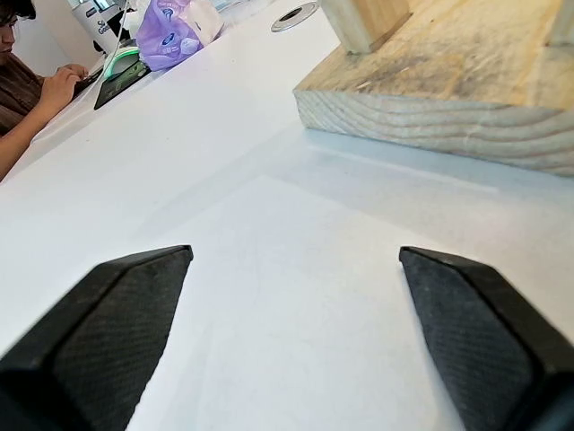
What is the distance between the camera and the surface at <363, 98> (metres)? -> 0.130 metres
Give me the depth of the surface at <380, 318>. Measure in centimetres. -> 8.6 centimetres
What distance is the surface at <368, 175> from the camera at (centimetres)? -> 12.8 centimetres
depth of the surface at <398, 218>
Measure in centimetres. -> 10.7 centimetres
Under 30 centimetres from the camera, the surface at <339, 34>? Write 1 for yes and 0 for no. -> 1
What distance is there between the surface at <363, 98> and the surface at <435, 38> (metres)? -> 0.045 metres
